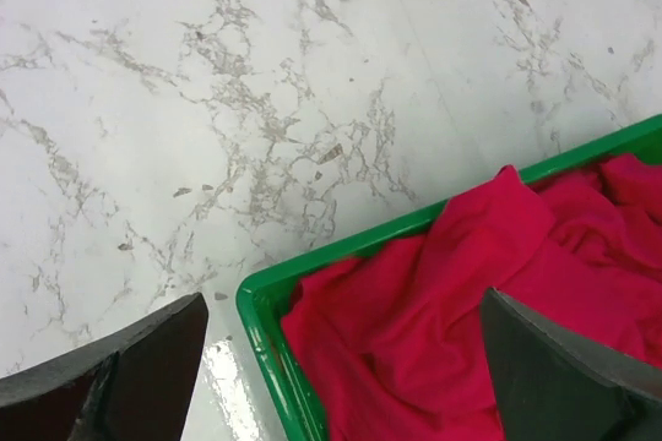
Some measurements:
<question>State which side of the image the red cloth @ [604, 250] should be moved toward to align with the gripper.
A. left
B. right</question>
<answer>A</answer>
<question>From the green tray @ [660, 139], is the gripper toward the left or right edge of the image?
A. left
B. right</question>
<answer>A</answer>
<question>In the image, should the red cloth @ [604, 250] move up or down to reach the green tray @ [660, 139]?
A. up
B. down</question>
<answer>A</answer>
